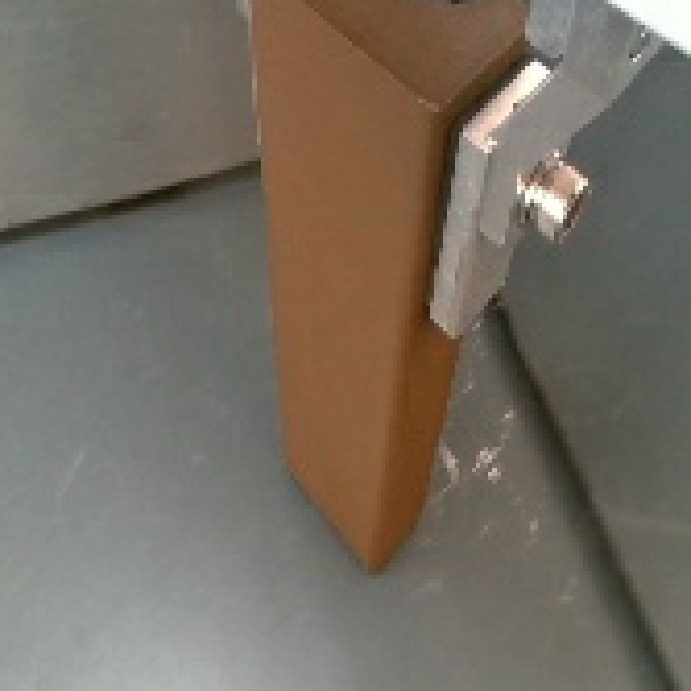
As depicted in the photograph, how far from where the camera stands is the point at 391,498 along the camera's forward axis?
0.188 meters

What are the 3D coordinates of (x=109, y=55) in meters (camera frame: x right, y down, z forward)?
(-0.101, -0.094, 0.274)

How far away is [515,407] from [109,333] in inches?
6.55

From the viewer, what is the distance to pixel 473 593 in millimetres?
227

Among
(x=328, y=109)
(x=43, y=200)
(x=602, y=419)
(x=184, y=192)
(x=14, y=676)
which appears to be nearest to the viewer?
(x=328, y=109)

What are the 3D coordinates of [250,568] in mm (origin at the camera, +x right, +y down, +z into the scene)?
(-33, 58, 227)

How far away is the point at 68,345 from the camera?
0.262 m

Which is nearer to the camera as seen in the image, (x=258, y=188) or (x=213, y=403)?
(x=213, y=403)

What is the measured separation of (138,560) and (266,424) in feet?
0.195

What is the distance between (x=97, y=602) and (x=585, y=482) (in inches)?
6.83

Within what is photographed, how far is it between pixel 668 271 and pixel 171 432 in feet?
0.610

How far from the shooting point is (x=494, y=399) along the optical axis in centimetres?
26.0

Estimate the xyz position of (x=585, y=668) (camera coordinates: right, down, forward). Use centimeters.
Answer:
(8.0, 8.1, 21.8)

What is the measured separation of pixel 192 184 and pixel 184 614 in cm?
15.1

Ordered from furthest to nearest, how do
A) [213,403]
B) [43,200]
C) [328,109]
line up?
[43,200]
[213,403]
[328,109]

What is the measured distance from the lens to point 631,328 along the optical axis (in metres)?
0.232

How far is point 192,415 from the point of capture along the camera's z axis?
251 mm

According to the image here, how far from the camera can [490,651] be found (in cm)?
21.9

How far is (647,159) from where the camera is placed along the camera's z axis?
9.37 inches

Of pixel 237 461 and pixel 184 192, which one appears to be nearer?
pixel 237 461

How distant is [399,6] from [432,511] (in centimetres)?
15.4

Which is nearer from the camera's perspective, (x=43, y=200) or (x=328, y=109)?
(x=328, y=109)

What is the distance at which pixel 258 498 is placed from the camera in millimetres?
238
